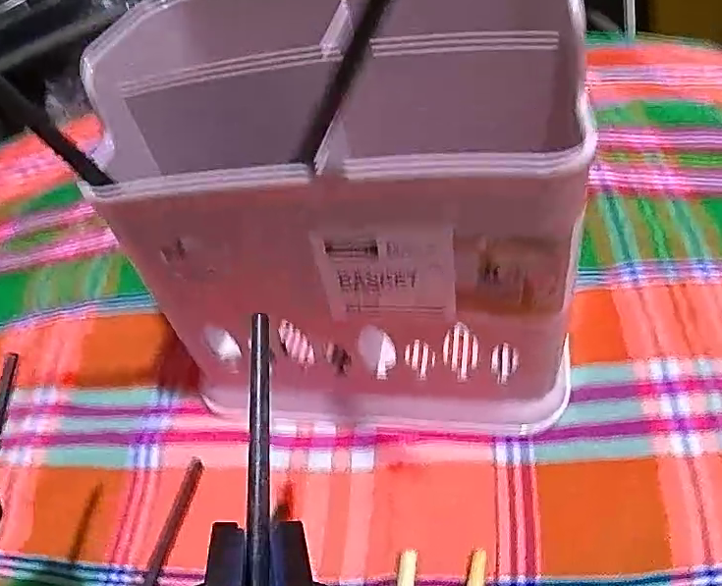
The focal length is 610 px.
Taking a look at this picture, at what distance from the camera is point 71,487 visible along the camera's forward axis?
216mm

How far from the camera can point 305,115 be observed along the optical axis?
0.18m

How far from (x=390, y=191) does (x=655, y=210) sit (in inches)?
7.34

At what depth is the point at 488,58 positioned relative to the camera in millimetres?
163

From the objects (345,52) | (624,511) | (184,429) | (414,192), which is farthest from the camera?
(184,429)

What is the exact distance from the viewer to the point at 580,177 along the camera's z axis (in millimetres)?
139

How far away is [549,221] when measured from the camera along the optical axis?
14.7cm

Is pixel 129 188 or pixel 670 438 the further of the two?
pixel 670 438

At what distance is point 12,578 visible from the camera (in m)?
0.19

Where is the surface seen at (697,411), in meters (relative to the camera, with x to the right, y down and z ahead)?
(0.127, 0.038, 0.197)

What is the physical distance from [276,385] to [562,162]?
0.13 meters

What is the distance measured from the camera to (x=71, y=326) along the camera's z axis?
283 millimetres

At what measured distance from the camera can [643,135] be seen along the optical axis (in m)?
0.31

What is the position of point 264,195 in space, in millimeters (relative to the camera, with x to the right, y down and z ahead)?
(-24, -25, 155)

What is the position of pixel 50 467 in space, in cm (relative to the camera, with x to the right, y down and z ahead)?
(-13.0, 7.2, 22.4)

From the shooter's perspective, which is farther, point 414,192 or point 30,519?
point 30,519

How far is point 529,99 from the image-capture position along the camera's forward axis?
167mm

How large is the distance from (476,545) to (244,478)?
88 mm

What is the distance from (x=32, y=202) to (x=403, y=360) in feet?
1.11

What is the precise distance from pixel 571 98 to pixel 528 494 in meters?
0.12

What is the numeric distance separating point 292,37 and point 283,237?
94 millimetres

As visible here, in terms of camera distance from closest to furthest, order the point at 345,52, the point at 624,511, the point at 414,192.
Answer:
the point at 345,52 < the point at 414,192 < the point at 624,511

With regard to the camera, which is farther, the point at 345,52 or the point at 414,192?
the point at 414,192
